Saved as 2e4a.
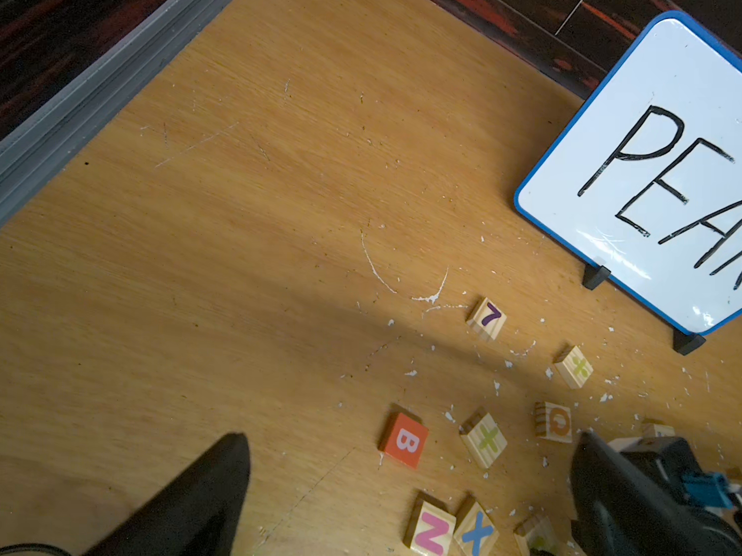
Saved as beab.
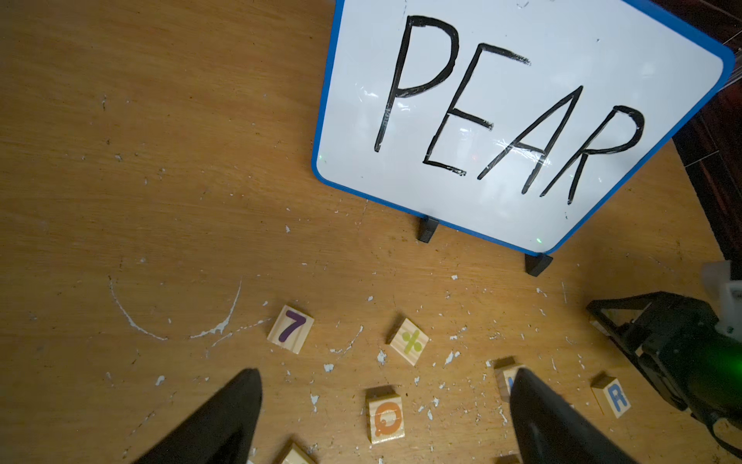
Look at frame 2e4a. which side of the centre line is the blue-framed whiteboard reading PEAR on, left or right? right
